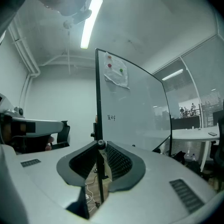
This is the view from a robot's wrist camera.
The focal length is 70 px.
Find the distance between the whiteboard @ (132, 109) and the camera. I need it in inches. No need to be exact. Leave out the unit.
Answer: 18
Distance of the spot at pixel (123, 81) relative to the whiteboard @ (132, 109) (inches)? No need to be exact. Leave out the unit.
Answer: 8
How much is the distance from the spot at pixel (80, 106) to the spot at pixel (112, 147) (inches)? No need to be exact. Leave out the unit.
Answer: 90
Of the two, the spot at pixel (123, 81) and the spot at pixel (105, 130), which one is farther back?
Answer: spot at pixel (123, 81)
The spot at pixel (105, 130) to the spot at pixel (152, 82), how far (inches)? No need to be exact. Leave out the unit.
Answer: 34
